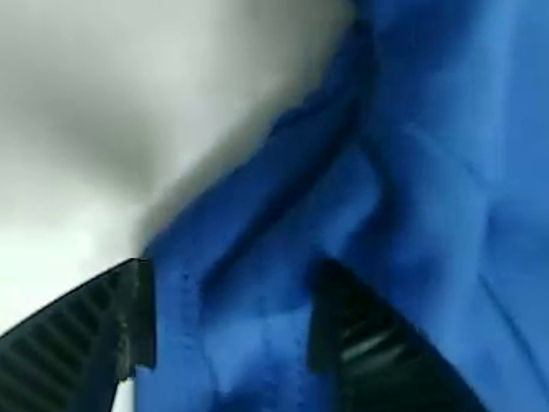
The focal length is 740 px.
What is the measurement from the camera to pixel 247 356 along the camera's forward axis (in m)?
0.144

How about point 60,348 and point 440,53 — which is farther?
point 440,53

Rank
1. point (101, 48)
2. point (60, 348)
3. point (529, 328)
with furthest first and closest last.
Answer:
point (529, 328) > point (101, 48) > point (60, 348)

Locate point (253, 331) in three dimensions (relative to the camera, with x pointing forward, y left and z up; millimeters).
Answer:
(141, 4, -24)

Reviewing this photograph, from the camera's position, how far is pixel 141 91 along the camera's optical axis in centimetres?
13.0

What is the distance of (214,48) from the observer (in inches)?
5.10

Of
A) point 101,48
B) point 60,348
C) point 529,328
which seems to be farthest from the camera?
point 529,328

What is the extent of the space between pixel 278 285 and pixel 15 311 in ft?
0.164

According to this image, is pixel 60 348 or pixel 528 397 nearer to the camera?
pixel 60 348

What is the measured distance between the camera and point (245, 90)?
13.3cm

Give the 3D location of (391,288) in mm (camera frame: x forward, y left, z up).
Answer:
(138, -21, -15)

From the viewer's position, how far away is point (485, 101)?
13.2 cm

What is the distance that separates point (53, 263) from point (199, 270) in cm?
2.7

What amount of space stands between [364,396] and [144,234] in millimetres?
57

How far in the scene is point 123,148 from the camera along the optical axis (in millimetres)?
132

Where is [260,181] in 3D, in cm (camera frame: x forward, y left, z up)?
(13.5, 0.3, 0.5)

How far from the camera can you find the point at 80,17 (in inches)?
4.85

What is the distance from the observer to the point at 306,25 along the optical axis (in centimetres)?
13.2

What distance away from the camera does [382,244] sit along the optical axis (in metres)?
0.137

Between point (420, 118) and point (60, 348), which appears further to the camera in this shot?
point (420, 118)

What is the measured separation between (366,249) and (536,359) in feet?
0.164

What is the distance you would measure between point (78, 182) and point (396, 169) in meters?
0.057

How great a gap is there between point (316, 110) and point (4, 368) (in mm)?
69
